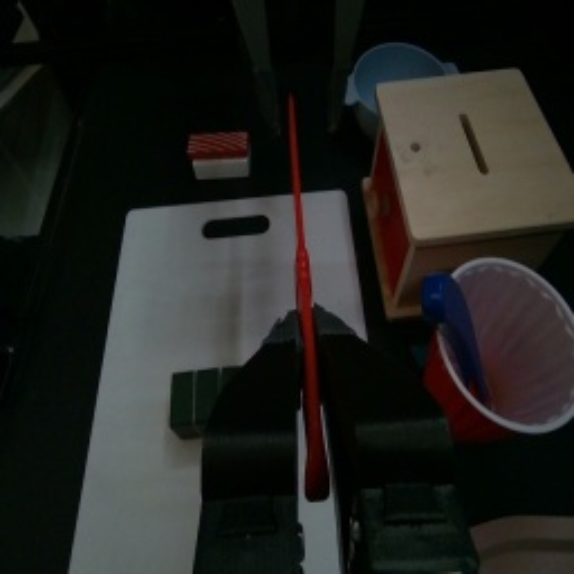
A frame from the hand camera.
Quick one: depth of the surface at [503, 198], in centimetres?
29.6
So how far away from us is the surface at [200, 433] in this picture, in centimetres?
31.9
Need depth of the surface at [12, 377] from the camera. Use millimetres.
355
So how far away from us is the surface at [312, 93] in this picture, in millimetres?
517
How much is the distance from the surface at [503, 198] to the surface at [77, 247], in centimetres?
45.4
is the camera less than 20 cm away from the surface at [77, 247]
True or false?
False.
